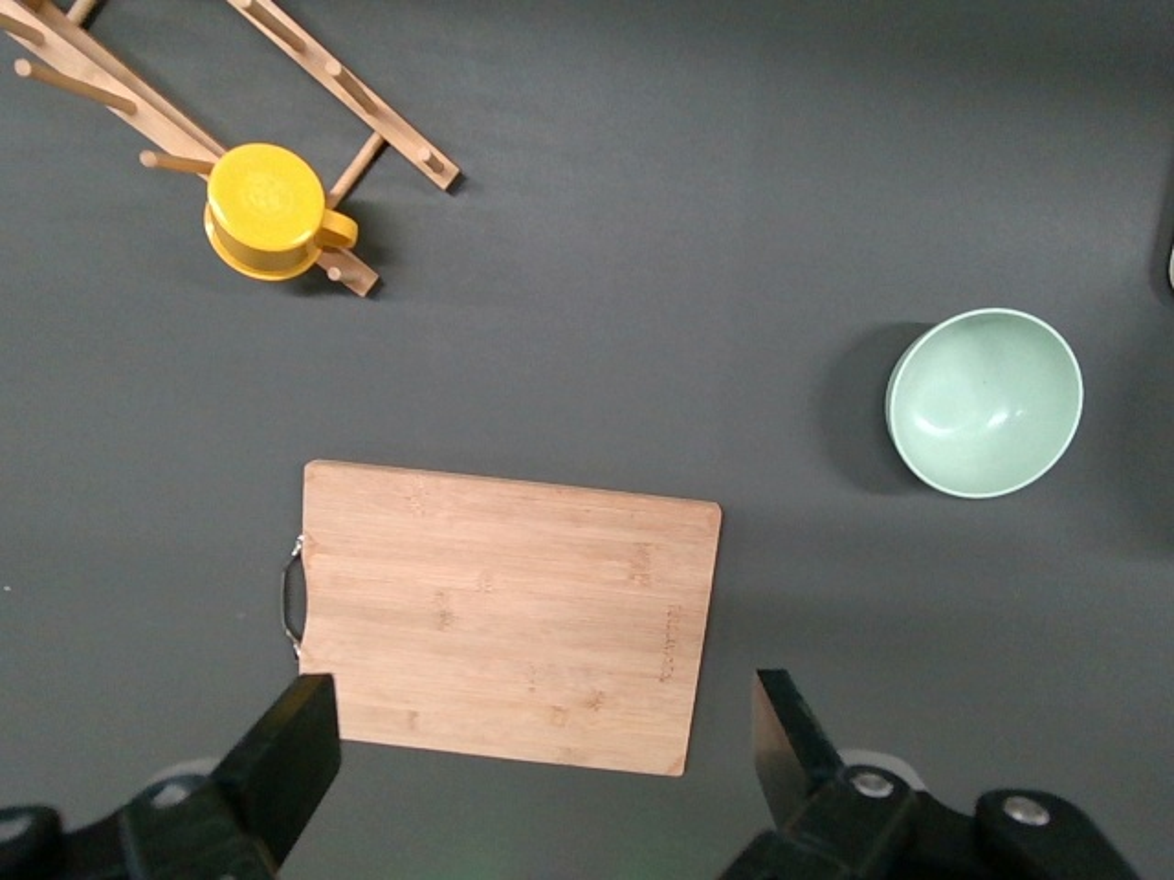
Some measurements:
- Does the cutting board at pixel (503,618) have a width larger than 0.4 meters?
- no
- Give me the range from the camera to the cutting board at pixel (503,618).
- 0.580 meters
